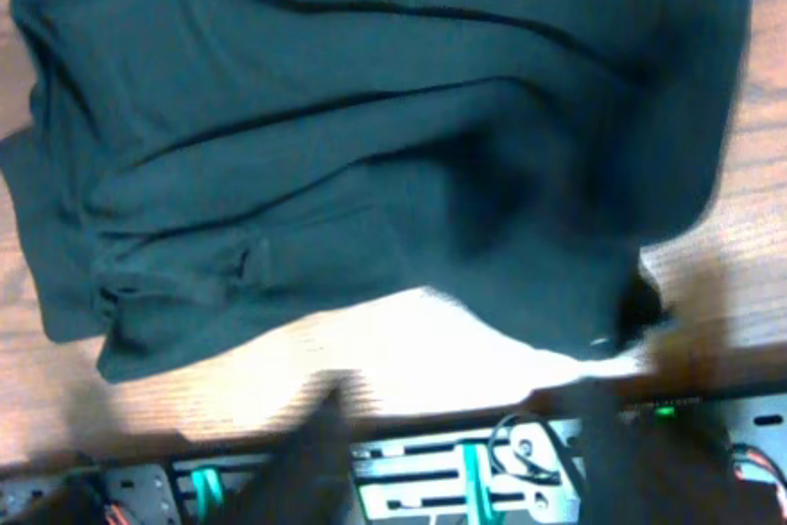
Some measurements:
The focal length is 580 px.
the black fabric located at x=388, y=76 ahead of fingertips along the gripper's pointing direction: 32.6 cm
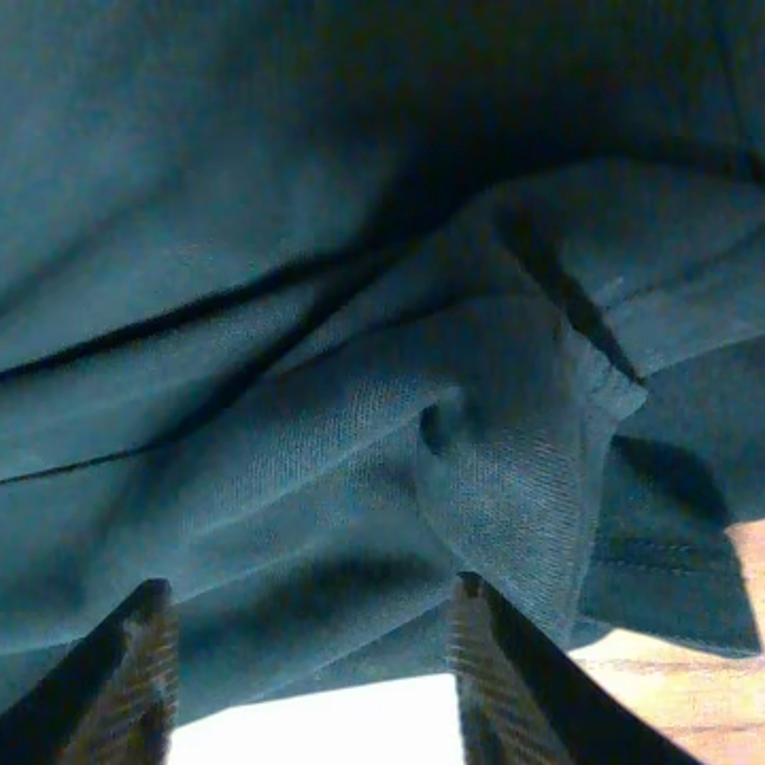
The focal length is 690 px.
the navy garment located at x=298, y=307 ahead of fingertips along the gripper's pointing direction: 7.0 cm
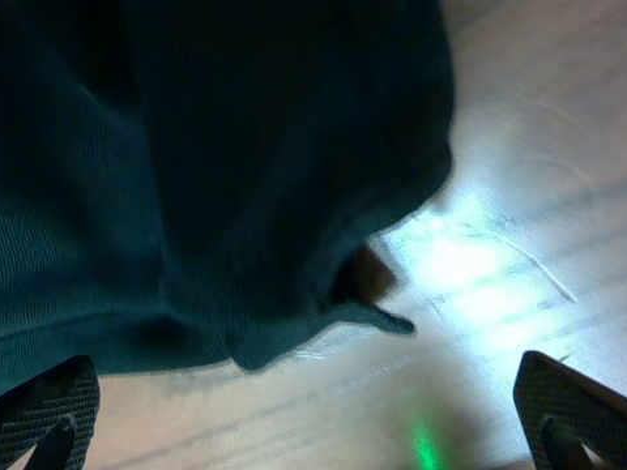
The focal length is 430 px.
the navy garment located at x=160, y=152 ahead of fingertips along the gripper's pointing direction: 2.0 cm
